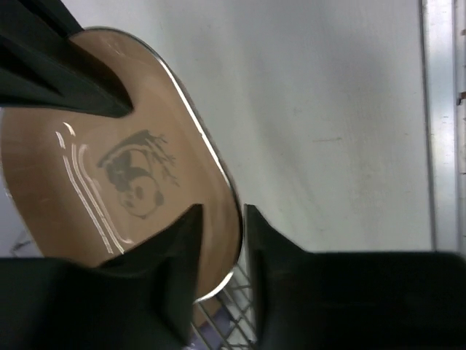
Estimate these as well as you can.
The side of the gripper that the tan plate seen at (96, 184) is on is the left.
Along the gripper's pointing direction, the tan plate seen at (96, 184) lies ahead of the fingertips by 3.1 cm.
